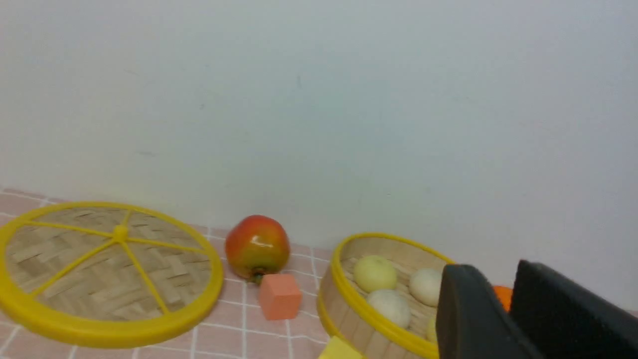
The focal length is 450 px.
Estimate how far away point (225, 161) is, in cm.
57.6
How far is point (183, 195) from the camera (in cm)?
58.6
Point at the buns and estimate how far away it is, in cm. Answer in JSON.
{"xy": [374, 272], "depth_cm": 54.6}
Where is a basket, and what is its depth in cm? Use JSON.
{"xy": [349, 299], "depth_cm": 47.6}
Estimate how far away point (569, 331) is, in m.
0.090
